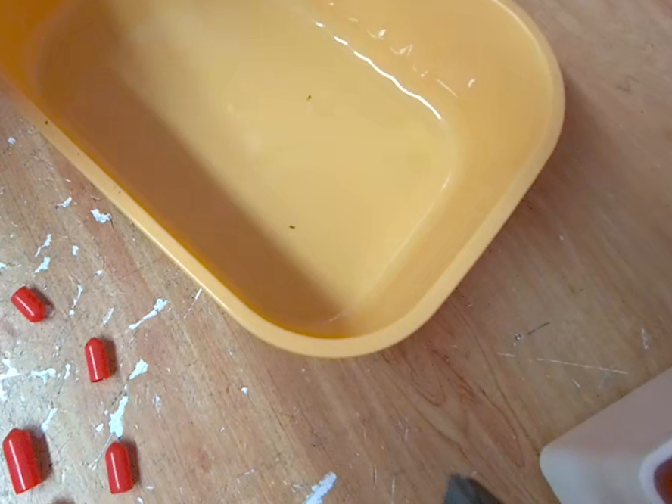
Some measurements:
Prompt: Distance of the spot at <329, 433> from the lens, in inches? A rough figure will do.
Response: 9 in

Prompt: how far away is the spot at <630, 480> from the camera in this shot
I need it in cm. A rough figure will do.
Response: 19 cm

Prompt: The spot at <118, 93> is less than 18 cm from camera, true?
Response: no

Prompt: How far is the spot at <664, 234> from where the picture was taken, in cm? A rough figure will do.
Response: 29 cm

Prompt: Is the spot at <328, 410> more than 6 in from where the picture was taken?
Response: yes

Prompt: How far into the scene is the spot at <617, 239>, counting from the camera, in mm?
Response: 288 mm

